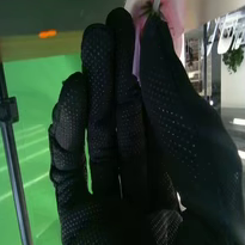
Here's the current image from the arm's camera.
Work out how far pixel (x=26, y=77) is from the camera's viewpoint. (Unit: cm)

95.0

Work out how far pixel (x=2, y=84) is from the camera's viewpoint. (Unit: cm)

27.1

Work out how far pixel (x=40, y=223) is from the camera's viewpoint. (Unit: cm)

103.8

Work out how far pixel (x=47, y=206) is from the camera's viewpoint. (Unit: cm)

106.4

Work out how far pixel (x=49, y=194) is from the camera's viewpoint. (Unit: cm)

107.1

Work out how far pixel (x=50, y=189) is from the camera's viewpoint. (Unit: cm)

107.5

